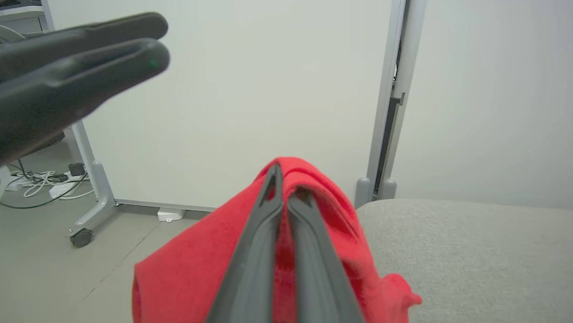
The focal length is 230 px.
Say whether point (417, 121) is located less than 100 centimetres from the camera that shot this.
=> Yes.
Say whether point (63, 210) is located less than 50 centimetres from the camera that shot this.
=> No.
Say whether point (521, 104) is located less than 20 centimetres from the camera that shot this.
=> No.
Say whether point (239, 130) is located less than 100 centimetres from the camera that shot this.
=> Yes.
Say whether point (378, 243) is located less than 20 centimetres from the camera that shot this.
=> No.
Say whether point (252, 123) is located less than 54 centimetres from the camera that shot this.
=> No.
